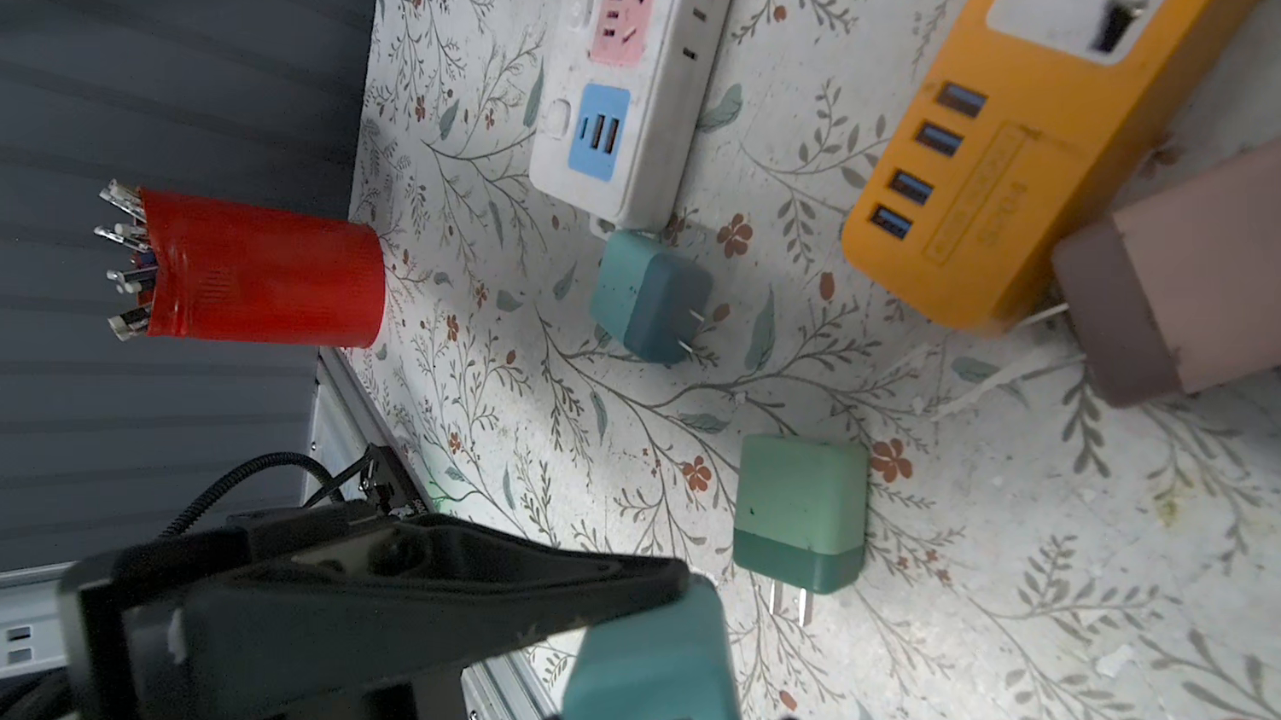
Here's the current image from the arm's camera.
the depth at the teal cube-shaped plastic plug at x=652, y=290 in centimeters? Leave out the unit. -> 23.4
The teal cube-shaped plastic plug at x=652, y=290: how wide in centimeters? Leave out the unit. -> 4.9
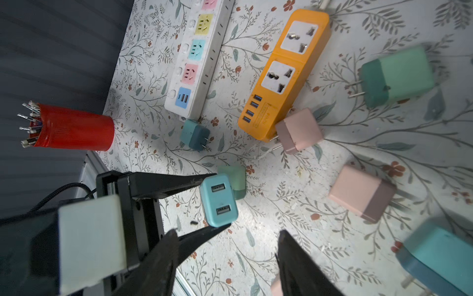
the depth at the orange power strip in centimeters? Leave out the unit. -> 20.2
